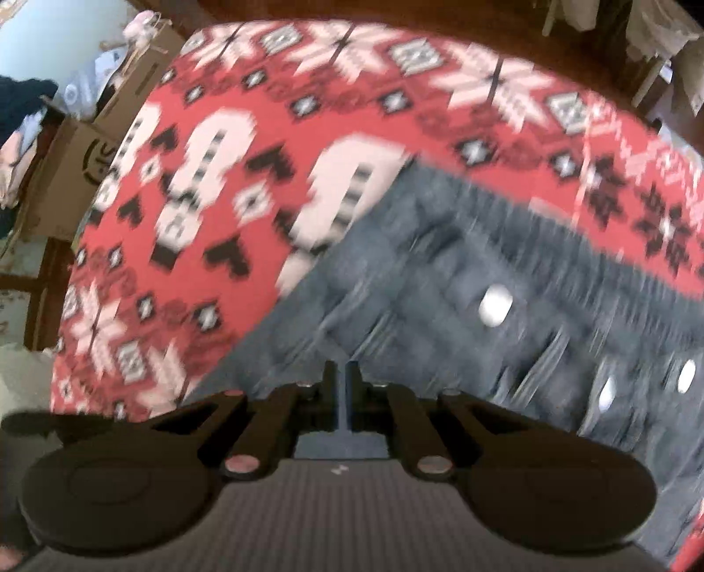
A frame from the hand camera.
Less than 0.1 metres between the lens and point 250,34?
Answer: No
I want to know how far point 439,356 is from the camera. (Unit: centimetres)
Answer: 17.9 centimetres
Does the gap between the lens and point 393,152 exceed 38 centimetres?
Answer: No
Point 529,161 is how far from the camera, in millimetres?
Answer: 187 millimetres
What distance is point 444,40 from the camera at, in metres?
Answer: 0.208 metres
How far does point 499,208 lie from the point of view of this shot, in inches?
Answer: 7.2 inches
